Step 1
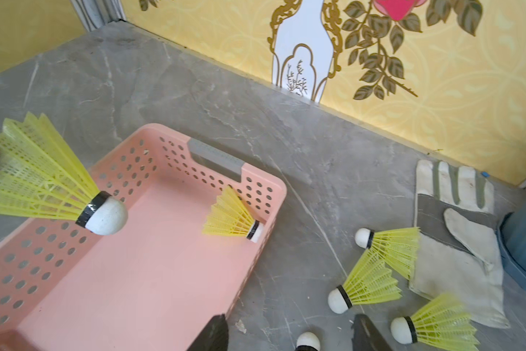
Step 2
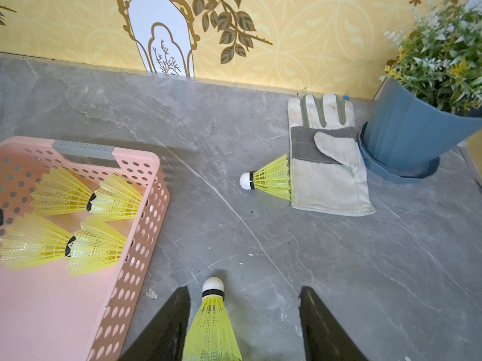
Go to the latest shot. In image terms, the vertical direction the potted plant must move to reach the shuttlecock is down.
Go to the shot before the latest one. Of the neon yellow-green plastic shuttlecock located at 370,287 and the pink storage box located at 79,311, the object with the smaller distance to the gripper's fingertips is the neon yellow-green plastic shuttlecock.
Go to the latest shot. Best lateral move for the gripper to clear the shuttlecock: left.
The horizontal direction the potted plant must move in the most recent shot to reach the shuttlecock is left.
